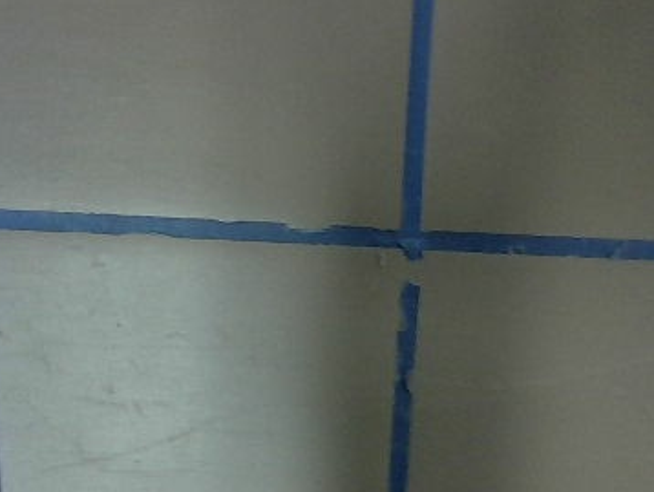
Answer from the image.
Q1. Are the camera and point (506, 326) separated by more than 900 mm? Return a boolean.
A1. False

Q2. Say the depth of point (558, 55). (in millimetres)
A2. 422 mm.

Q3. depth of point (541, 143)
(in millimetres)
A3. 425 mm.

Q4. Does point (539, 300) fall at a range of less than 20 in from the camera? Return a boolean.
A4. True

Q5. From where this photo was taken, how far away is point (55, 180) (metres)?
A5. 0.413 m.

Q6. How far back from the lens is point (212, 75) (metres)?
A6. 0.413 m.

